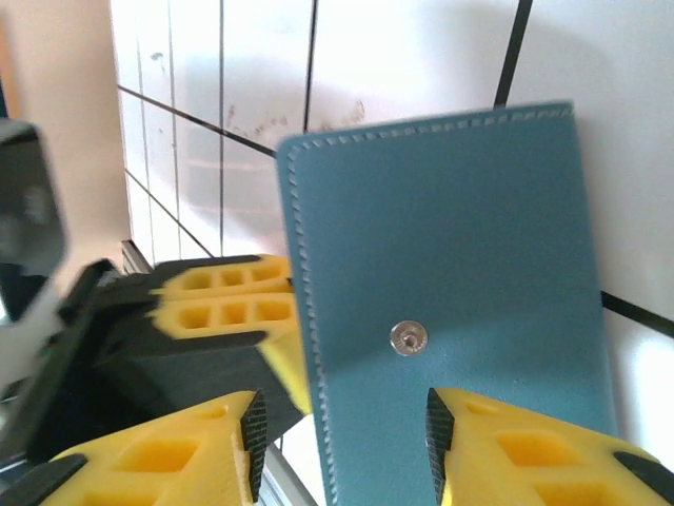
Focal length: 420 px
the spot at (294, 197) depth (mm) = 96
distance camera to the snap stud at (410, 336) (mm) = 102
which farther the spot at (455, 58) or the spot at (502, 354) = spot at (455, 58)
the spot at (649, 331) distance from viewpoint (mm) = 100
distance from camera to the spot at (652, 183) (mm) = 94
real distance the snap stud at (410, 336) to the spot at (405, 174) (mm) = 39
